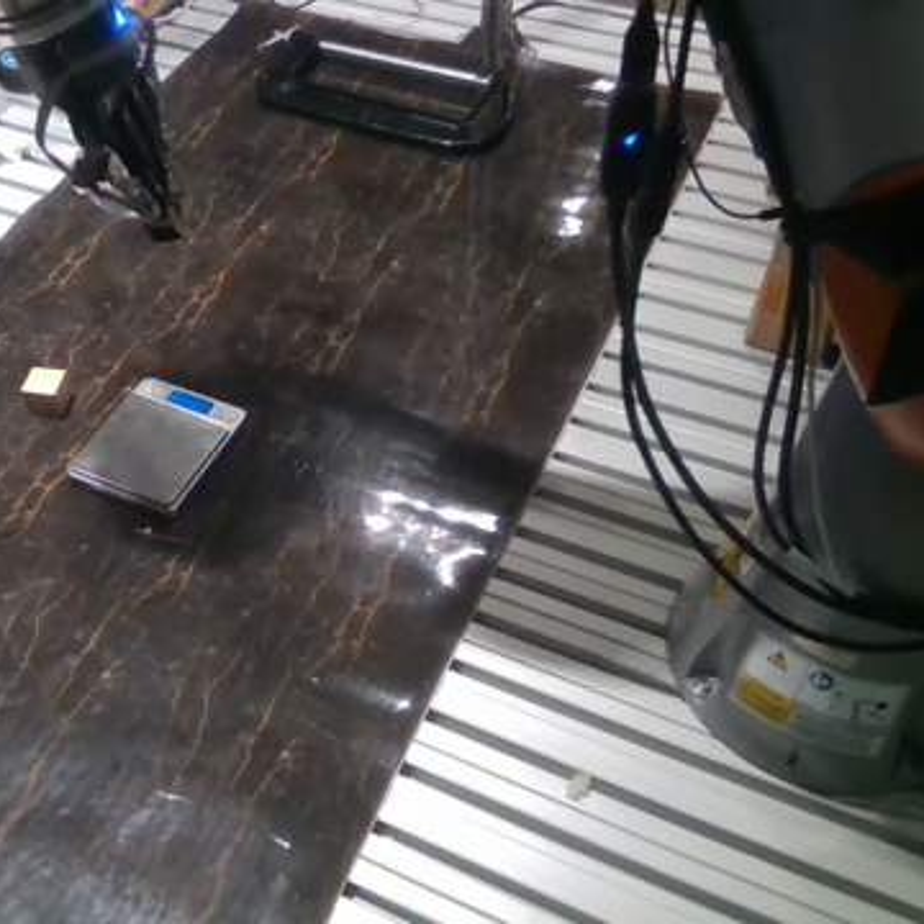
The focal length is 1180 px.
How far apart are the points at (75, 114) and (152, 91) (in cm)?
9.5
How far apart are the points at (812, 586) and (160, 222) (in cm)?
48.6
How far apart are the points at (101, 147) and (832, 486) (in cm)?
49.2
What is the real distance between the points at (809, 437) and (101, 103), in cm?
48.2
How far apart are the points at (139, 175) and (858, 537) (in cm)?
50.2
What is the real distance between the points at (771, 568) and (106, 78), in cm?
50.3
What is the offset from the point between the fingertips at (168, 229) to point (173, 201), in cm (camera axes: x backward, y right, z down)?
1.2, 0.5, -1.8
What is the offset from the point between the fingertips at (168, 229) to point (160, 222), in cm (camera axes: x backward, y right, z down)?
2.4, -0.2, -0.1
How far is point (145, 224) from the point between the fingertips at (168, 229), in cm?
2.8
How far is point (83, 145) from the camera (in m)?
0.754
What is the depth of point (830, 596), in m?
0.676
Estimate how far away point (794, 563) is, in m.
0.688
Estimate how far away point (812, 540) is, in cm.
67.9
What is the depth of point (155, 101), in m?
0.823
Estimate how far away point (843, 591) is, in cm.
67.0
